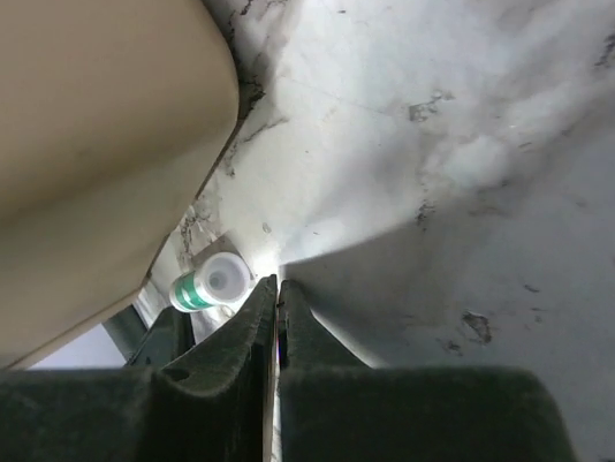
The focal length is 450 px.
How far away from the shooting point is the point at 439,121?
0.072 metres

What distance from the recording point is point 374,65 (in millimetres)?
77

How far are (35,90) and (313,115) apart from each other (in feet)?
0.171

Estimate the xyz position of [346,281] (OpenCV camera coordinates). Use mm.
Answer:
(10, 14, 121)

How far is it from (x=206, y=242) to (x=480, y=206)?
5.88 inches

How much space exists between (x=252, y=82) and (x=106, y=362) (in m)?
0.669

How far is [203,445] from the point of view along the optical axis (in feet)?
0.161

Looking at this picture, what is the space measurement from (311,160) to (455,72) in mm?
46

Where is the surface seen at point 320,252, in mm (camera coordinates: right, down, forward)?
(4, 6, 124)

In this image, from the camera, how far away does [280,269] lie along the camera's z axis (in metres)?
0.152

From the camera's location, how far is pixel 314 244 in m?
0.124

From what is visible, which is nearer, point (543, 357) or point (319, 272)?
point (543, 357)

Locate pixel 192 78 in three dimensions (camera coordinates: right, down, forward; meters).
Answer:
(-0.022, -0.029, 0.085)

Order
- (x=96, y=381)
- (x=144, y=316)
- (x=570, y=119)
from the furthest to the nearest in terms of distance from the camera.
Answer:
(x=144, y=316)
(x=570, y=119)
(x=96, y=381)

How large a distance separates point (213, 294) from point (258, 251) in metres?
0.027

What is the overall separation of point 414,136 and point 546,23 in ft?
0.091

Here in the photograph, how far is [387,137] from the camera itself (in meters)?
0.083

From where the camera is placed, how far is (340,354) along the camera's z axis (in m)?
0.085

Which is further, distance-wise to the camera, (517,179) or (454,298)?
(454,298)

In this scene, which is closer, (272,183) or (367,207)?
(367,207)

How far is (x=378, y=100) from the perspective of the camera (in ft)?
0.263

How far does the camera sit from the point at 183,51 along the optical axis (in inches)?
3.34

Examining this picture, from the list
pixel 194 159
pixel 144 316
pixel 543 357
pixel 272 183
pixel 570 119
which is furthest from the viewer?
pixel 144 316
